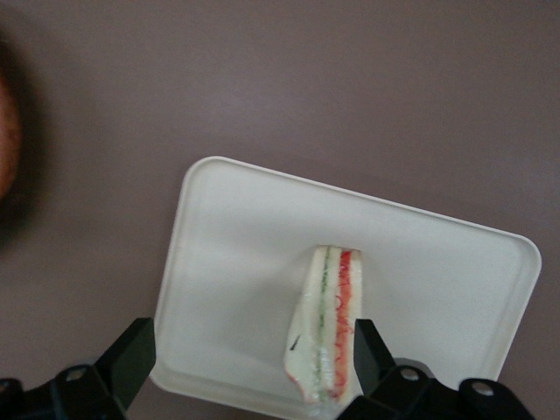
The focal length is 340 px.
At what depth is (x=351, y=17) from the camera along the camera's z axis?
32.0cm

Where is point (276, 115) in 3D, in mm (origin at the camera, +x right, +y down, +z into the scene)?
(-6, -98, 336)

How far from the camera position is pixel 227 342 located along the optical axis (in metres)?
0.374

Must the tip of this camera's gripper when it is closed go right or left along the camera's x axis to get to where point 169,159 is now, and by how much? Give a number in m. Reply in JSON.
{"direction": "left", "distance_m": 0.103}

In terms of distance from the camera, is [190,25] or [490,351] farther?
[490,351]

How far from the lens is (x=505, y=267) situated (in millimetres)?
354

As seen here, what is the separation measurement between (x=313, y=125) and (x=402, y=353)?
0.264 m

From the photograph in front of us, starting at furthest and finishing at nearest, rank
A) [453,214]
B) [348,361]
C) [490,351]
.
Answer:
[490,351] > [453,214] > [348,361]

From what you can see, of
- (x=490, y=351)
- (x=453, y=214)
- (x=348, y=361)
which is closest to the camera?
(x=348, y=361)

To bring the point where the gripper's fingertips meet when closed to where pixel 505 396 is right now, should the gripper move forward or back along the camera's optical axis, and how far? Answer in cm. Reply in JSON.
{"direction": "back", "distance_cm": 7.1}

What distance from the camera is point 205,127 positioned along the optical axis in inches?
13.36

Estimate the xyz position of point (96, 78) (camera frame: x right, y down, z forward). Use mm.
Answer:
(-184, -135, 334)

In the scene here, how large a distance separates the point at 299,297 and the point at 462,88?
0.261m

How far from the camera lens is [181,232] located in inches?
13.98

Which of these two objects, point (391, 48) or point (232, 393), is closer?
point (391, 48)

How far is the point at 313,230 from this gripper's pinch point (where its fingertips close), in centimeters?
19.7

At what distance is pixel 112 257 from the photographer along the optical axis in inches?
14.30

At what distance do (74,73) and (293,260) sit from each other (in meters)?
0.288

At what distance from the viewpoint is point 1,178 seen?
295mm

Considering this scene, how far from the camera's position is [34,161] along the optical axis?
0.347 metres

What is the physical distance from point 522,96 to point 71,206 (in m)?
0.468

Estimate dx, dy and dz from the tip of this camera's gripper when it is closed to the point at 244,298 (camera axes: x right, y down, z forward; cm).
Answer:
(-2.9, 3.8, 20.2)

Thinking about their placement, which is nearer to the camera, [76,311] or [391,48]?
[391,48]

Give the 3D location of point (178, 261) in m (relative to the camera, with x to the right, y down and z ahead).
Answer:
(-0.110, 0.050, 0.360)

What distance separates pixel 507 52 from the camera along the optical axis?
0.321 meters

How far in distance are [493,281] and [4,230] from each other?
0.521m

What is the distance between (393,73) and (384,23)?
0.046 meters
